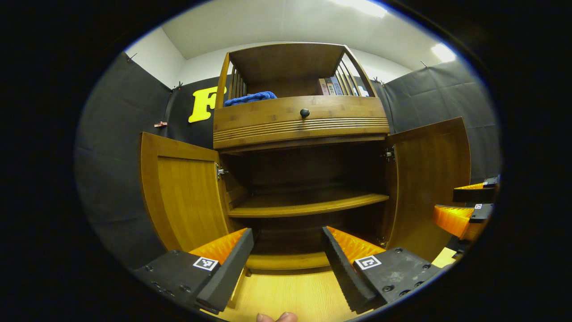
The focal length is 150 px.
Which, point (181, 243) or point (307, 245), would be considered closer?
point (181, 243)

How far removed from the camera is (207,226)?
0.263 m

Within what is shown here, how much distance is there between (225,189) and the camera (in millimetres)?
416

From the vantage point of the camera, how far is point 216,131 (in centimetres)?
38.9

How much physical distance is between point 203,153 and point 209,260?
0.299m

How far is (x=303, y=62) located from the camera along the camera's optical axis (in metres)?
0.595

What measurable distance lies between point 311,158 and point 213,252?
2.224 ft

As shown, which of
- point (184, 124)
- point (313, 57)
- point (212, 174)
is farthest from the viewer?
point (184, 124)

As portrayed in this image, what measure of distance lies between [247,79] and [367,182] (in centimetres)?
91.6

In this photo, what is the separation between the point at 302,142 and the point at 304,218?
548mm

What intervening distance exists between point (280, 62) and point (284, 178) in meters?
0.718

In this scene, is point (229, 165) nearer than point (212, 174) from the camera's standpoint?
No

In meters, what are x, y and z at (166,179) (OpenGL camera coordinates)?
(-0.185, -0.028, -0.165)

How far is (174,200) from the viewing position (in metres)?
0.175

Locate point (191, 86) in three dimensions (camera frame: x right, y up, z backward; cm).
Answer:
(-76.5, 70.7, -81.2)

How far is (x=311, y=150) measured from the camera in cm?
72.4

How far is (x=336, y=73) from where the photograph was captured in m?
0.660

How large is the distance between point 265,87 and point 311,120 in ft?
2.013

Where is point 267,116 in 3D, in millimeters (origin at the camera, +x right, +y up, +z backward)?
(-51, 153, -388)

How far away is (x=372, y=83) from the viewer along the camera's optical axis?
97.3 centimetres

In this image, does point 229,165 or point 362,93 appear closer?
point 229,165

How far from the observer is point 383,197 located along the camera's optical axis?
14.72 inches

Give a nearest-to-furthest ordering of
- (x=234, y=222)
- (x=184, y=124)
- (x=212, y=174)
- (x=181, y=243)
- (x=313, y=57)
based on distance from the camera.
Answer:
(x=181, y=243) → (x=212, y=174) → (x=234, y=222) → (x=313, y=57) → (x=184, y=124)
